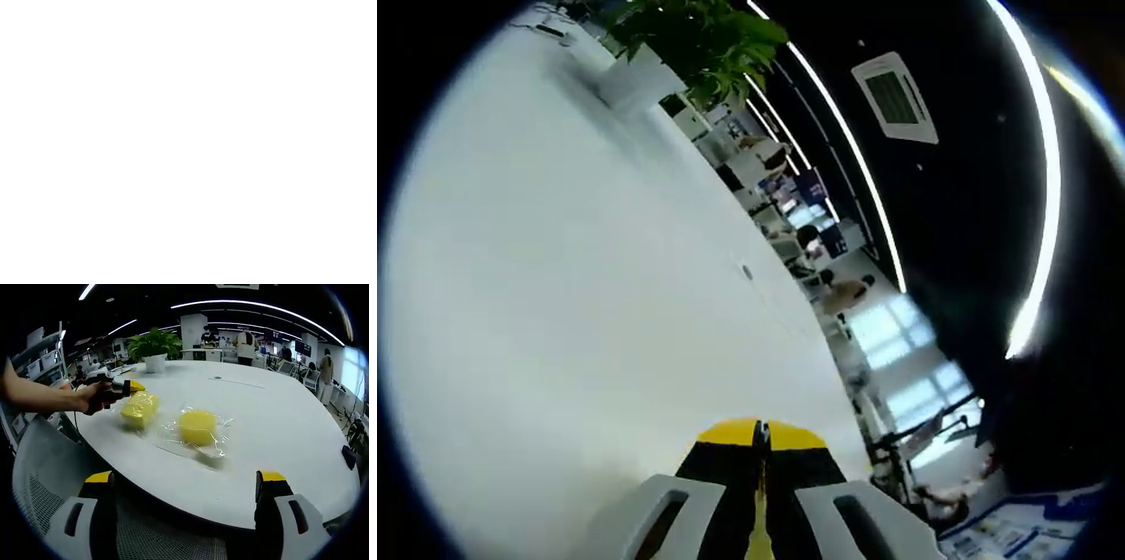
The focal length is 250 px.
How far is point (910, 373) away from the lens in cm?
394.3

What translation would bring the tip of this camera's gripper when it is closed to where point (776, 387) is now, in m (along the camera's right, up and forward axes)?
(0.021, -0.066, 0.220)

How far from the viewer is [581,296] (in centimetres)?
12.9

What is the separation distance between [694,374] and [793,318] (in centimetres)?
52.7

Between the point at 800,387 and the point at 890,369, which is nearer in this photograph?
the point at 800,387

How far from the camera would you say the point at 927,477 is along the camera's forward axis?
2.65 m

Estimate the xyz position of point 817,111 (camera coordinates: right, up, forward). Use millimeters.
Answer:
(1031, 3685, 3503)

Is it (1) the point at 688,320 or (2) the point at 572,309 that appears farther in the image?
(1) the point at 688,320

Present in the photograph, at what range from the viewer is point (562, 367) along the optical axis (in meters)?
0.10

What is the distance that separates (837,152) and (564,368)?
5.44 m

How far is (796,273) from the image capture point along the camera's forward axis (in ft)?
10.76

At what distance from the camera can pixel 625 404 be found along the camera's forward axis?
12.3 cm

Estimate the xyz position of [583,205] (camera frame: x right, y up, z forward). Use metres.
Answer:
(-0.156, 0.088, 0.159)

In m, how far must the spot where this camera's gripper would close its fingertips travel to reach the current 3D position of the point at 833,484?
0.07

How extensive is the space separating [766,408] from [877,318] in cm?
522.6

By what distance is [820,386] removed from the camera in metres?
0.59

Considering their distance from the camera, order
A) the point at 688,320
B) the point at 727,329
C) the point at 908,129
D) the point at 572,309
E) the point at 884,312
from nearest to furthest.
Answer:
the point at 572,309, the point at 688,320, the point at 727,329, the point at 908,129, the point at 884,312

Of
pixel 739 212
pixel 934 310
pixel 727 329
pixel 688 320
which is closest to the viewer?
pixel 688 320

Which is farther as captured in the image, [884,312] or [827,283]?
[884,312]

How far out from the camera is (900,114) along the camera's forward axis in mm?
1507

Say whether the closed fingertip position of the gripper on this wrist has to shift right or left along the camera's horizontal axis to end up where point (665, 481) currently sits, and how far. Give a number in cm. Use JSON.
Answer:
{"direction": "left", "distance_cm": 2.5}

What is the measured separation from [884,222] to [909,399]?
127.66 inches

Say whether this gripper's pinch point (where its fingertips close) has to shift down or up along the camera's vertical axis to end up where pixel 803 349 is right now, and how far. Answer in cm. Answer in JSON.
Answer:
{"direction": "down", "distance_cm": 6.2}

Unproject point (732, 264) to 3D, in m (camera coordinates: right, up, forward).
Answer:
(-0.059, 0.078, 0.453)

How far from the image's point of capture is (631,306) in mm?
171

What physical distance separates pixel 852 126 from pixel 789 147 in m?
1.62

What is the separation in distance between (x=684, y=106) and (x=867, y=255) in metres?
5.38
